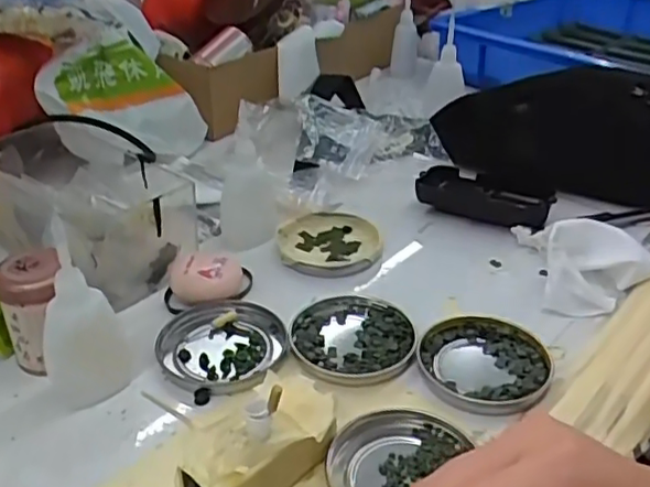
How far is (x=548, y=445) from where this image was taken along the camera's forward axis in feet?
0.725

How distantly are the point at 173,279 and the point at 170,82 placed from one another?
0.763 feet

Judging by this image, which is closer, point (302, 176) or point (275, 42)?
point (302, 176)

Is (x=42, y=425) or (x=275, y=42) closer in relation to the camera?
(x=42, y=425)

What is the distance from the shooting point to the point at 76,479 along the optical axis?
0.347m

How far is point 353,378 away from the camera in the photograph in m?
0.402

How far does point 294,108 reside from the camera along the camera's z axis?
2.220ft

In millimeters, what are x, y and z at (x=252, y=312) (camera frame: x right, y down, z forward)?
(-48, 46, 457)

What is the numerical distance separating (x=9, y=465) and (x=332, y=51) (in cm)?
63.5

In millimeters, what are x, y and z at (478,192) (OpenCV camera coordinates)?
(132, -44, 587)

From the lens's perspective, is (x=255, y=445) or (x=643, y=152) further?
(x=643, y=152)

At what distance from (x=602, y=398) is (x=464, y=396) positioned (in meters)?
0.078

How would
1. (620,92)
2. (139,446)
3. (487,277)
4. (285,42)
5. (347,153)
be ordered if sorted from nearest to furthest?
(139,446) → (487,277) → (620,92) → (347,153) → (285,42)

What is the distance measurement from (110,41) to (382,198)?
0.273m

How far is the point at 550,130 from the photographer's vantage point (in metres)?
0.636

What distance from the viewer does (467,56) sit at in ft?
2.715

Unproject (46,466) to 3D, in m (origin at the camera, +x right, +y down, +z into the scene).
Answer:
(-0.144, 0.115, 0.354)

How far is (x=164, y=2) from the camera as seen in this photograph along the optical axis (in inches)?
30.69

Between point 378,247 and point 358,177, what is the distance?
13.1cm

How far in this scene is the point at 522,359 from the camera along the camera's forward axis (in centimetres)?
41.6

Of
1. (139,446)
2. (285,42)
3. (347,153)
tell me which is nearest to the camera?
(139,446)

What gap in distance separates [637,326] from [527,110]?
0.242 meters

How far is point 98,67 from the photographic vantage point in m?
0.590
